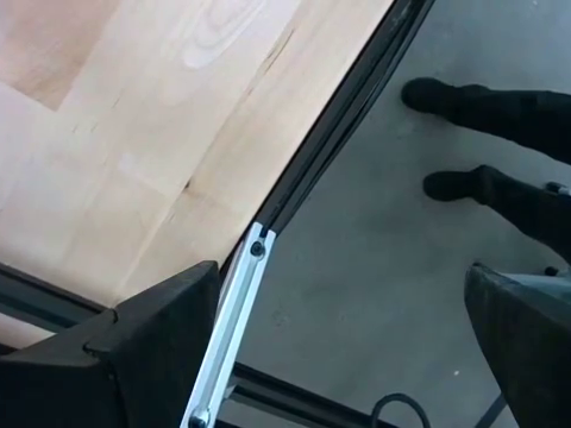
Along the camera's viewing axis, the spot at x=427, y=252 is 51.5 inches out.
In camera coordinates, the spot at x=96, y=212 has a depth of 10.6 inches.
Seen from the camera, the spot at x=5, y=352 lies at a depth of 10.7 inches.
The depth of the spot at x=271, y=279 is 48.1 inches.
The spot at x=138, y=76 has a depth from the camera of 9.9 inches.
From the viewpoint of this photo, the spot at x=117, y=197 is 10.6 inches away.
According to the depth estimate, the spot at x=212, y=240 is 11.4 inches from the camera.
